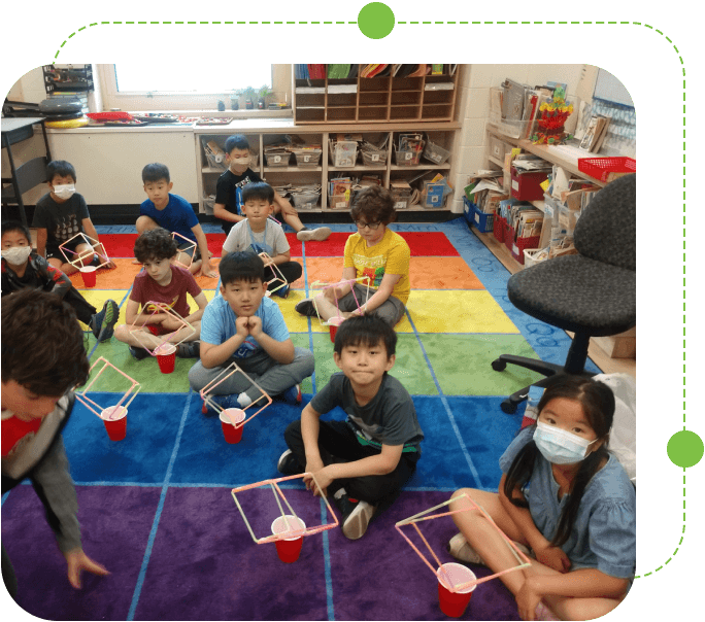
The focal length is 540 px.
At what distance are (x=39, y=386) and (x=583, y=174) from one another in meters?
2.91

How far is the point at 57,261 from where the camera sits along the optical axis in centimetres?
348

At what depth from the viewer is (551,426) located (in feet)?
4.35

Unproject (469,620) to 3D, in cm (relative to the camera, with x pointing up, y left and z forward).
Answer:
(-82, -31, 143)

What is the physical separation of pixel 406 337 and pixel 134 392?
54.7 inches

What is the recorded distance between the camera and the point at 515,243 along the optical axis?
12.8 feet

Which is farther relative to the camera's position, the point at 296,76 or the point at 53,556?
the point at 296,76

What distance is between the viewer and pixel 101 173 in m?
4.42

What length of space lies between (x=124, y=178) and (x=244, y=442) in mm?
3198

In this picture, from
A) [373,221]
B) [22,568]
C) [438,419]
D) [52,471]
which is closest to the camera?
[52,471]

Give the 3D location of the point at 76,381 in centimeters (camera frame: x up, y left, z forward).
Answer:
(-13, 50, 98)

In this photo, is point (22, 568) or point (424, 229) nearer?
point (22, 568)

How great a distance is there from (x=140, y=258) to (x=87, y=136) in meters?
2.32

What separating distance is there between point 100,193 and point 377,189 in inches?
111

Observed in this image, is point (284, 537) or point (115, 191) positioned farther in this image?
point (115, 191)

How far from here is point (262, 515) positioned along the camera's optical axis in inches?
69.6

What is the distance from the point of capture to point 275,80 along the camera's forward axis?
4938 millimetres

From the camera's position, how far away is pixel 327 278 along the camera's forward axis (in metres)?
3.66

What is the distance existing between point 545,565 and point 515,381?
1122mm

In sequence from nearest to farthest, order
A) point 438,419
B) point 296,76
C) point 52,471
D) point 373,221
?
point 52,471 → point 438,419 → point 373,221 → point 296,76

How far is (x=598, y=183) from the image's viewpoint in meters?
2.91

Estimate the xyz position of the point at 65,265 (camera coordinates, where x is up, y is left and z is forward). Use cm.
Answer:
(30, 187, 351)

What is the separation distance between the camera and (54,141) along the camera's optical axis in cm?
426
